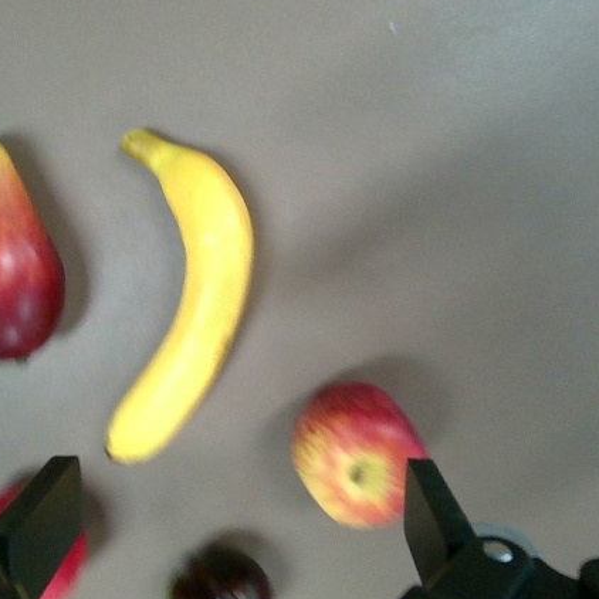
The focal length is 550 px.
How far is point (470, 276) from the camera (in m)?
0.326
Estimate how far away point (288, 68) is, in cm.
31.0
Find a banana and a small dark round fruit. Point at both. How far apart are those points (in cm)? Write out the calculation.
Banana: pixel (207, 205), depth ≈ 29.0 cm
Small dark round fruit: pixel (223, 581), depth ≈ 31.6 cm
Difference in the image plane ≈ 21.4 cm
Depth difference = 31.6 - 29.0 = 2.6 cm
Straight-line distance = √(difference in the image plane² + depth difference²) = √(21.4² + 2.6²) = 21.6 cm
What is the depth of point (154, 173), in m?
0.321
